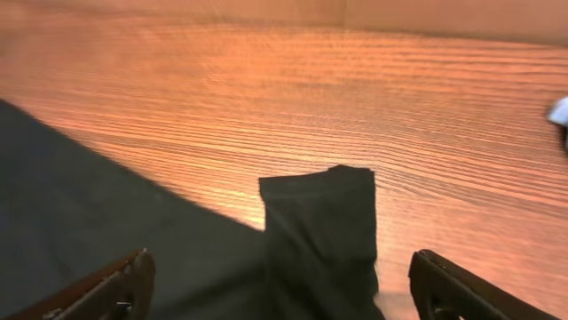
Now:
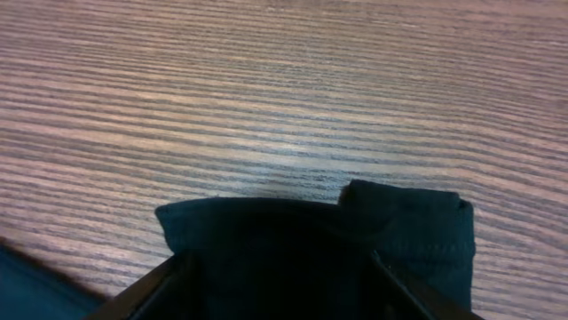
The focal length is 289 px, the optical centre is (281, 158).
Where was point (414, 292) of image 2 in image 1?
on the gripper
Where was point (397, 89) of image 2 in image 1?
[352, 126]
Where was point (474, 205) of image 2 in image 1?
[380, 175]
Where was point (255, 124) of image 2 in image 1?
[290, 142]
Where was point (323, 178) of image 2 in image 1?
[319, 164]
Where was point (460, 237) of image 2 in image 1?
[372, 187]
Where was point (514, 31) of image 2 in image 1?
[409, 98]
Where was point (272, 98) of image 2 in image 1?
[298, 131]
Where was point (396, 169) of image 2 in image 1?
[349, 161]
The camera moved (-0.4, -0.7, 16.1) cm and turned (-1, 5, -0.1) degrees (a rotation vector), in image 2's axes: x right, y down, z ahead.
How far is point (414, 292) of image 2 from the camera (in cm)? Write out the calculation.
In image 1: it moves with the camera, so can't triangulate
Depth by eye ~ 6.4 cm
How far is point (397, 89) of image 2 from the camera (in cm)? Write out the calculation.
In image 1: (352, 126)
Lens distortion: small
With the camera's turn undone = (352, 126) rotated by (1, -5, 0.1) degrees = (326, 122)
Shift in x = 326 - 397 = -71 px
Pixels from centre = 326 - 281 = 45 px
Depth = (focal length * move right - pixels from centre * move ahead) / shift = (289 * (-0.4) - 45 * 16.1) / (-71) = (-115.6 - 724.5) / (-71) = -840.1 / (-71) = 11.8 cm
